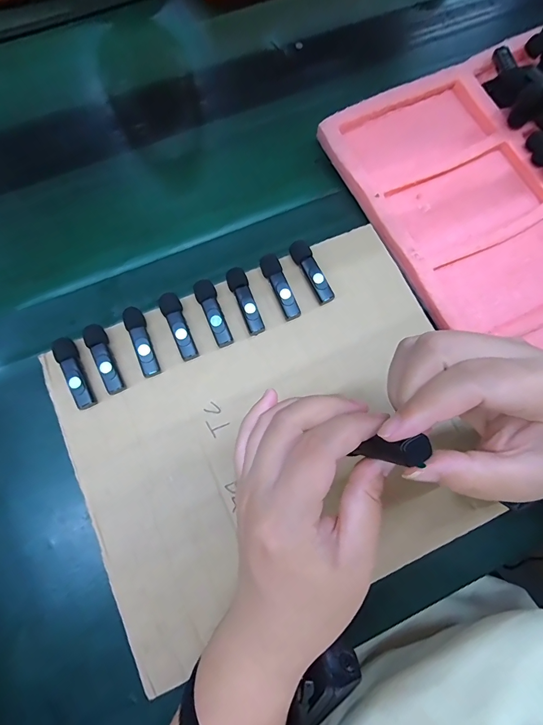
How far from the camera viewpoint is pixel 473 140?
0.416 metres

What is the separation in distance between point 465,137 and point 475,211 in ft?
0.317

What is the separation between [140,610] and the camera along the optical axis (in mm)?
277

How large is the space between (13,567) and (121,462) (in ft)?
0.447

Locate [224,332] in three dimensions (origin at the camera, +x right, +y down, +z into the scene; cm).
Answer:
(-4.4, -2.7, 32.7)

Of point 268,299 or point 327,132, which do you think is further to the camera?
point 327,132

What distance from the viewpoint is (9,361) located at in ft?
1.120

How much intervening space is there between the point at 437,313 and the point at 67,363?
350 millimetres

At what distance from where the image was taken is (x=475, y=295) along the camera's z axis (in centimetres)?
37.1

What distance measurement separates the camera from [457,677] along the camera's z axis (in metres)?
0.215

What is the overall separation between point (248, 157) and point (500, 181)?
0.985 feet

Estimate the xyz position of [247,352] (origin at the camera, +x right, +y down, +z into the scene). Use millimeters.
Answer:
(-24, -9, 336)

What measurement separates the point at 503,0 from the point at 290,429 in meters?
0.707

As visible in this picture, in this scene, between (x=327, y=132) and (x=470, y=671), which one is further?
(x=327, y=132)

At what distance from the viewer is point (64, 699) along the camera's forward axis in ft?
0.924

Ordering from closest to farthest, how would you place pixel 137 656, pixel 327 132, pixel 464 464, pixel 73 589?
1. pixel 464 464
2. pixel 137 656
3. pixel 73 589
4. pixel 327 132

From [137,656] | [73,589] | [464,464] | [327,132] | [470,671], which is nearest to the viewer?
[464,464]

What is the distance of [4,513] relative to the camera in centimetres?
31.2

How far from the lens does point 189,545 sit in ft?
0.950

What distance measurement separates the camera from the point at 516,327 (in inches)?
14.30

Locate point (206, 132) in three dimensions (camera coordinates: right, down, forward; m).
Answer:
(-0.096, -0.335, 0.528)

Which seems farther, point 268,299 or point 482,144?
point 482,144

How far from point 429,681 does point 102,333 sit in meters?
0.351
